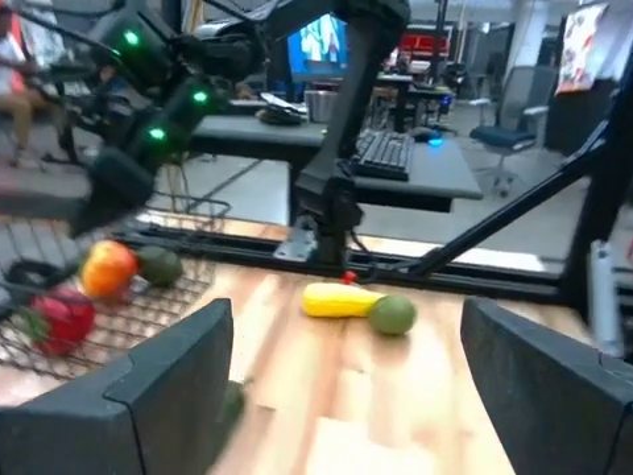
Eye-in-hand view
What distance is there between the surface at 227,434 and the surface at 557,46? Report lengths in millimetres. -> 5149 millimetres.
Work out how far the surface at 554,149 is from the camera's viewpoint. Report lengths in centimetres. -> 441.4 centimetres.
